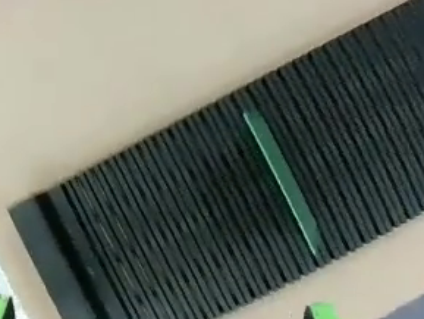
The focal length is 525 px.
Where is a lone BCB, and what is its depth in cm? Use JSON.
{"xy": [283, 186], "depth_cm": 45.2}
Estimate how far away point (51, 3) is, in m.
0.503
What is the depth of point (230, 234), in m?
0.461
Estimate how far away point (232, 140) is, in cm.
46.0
